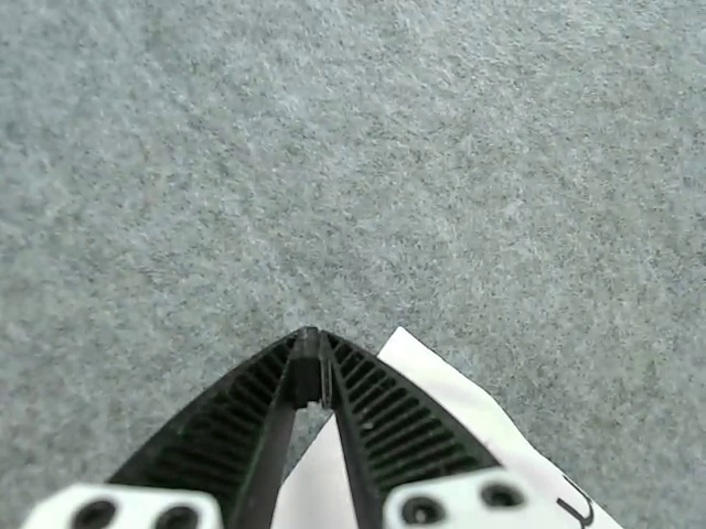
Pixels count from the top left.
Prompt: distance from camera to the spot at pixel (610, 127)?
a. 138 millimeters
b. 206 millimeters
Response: b

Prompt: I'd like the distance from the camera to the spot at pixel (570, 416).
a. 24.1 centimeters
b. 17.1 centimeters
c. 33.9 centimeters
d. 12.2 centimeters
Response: b

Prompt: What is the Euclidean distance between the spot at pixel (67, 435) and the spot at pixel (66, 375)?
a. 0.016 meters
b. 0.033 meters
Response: a

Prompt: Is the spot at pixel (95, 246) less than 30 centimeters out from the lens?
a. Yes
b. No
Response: a

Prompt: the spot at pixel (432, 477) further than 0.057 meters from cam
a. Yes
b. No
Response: a

